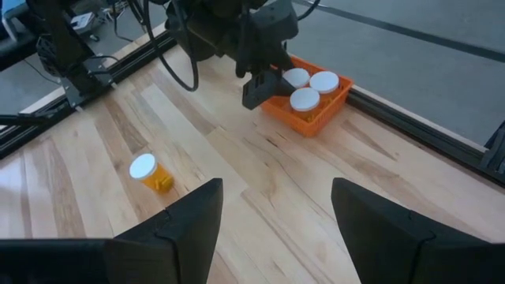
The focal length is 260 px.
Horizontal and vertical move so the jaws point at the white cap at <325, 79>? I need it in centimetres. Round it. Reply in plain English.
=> The horizontal and vertical correction to target the white cap at <325, 79> is 10 centimetres to the right and 1 centimetre up.
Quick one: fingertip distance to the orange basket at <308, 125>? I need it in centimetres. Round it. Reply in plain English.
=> The separation between the fingertips and the orange basket at <308, 125> measures 29 centimetres.
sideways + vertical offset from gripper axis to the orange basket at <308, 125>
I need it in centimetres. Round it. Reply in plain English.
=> To line the gripper up with the orange basket at <308, 125> in its own frame, it should move 7 centimetres to the right and 5 centimetres down.
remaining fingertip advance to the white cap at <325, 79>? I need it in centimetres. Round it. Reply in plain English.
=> In the gripper's forward direction, the gap from the tips to the white cap at <325, 79> measures 32 centimetres.
